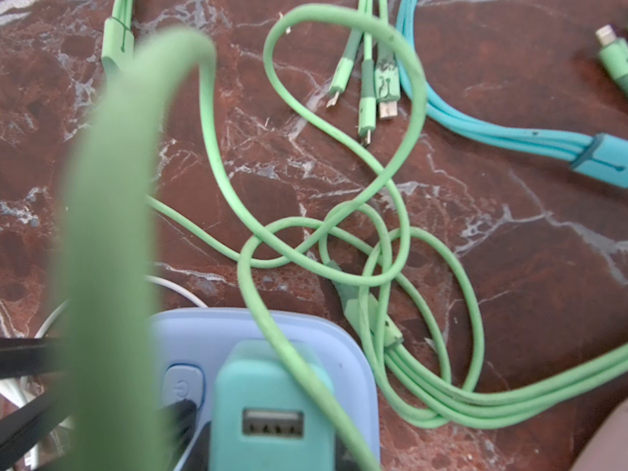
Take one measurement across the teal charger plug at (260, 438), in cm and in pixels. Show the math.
Real size ~ 2.5 cm
Edges: (211, 438), (334, 440)
Size in pixels = sqrt((334 - 211)**2 + (440 - 438)**2) = 123 px
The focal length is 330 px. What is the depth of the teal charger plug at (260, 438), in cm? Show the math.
Distance = focal length * real size / size in pixels = 330 * 2.5 / 123 = 6.7 cm
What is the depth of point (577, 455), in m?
0.13
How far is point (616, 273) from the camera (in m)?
0.13
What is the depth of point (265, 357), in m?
0.07
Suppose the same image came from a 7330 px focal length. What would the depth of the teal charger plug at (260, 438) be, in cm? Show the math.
Distance = focal length * real size / size in pixels = 7330 * 2.5 / 123 = 149.0 cm
